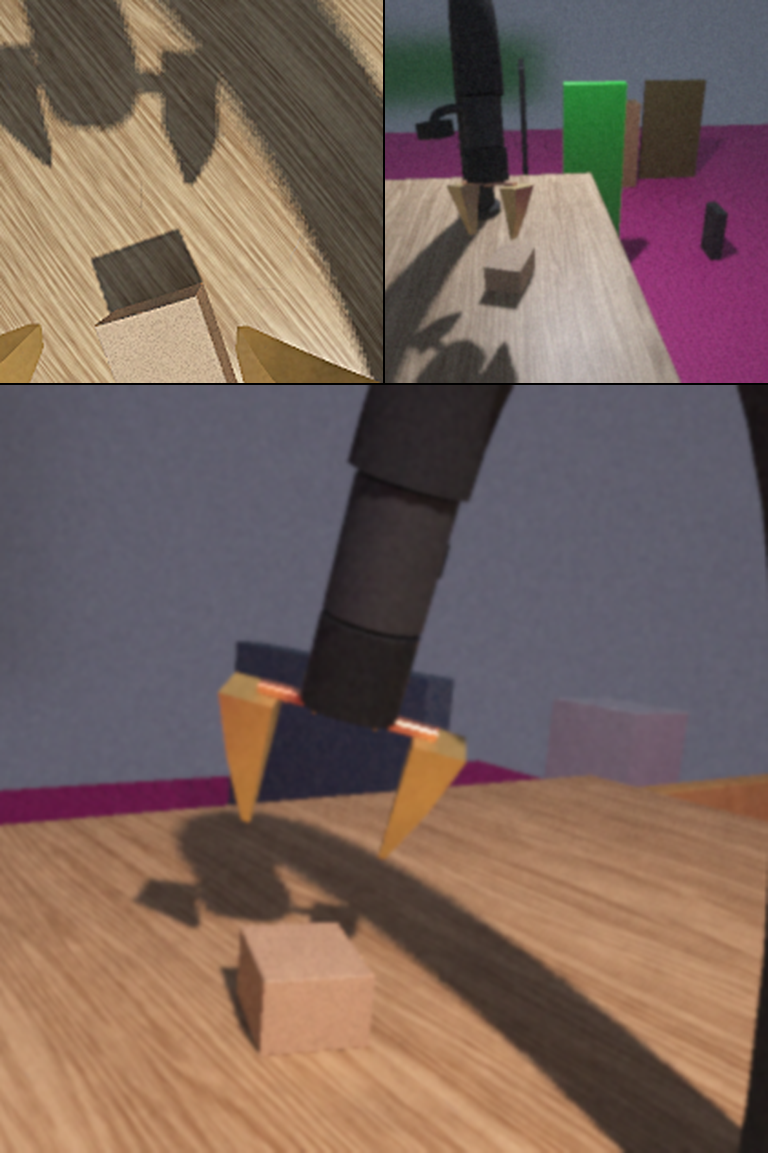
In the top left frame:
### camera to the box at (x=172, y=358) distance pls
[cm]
About 21.6 cm

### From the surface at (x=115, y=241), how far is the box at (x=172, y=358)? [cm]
About 8.8 cm

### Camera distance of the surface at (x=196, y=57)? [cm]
About 26.9 cm

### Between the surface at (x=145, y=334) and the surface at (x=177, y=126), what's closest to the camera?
The surface at (x=145, y=334)

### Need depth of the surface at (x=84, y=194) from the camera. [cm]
About 27.3 cm

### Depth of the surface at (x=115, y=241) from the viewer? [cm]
About 26.8 cm

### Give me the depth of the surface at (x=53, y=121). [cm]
About 27.9 cm

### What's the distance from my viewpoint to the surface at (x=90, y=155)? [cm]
About 27.4 cm

